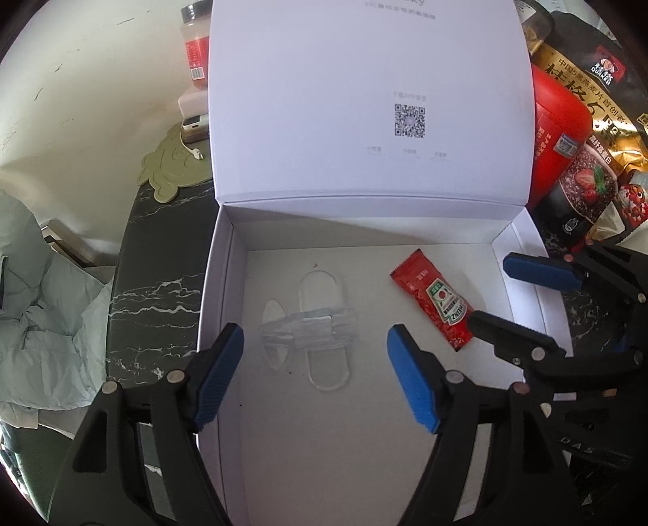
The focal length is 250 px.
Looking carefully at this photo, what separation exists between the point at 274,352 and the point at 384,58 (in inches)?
7.32

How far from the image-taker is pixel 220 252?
13.1cm

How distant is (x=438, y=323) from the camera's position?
15.2 cm

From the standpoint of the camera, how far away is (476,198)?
0.452 feet

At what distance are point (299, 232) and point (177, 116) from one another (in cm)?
28.5

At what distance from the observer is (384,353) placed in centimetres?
14.8

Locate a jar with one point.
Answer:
(197, 45)

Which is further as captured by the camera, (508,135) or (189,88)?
(189,88)

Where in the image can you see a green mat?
(174, 166)

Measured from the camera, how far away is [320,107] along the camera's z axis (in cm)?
11.3

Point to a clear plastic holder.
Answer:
(310, 330)

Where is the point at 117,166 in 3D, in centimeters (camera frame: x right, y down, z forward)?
(-35.0, -16.2, 30.9)

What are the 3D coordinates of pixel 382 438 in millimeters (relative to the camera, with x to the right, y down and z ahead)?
(41, 112, 122)

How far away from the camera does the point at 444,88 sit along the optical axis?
0.104 m

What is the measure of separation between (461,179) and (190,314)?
8.13 inches

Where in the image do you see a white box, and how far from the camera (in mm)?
[227,308], 134 mm

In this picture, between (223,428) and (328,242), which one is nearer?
(223,428)

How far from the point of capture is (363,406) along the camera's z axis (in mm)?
132

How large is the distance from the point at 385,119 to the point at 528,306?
169 mm

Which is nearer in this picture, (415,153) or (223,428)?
(223,428)

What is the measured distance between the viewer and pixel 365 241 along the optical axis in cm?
17.8

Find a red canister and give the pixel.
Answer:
[555, 134]
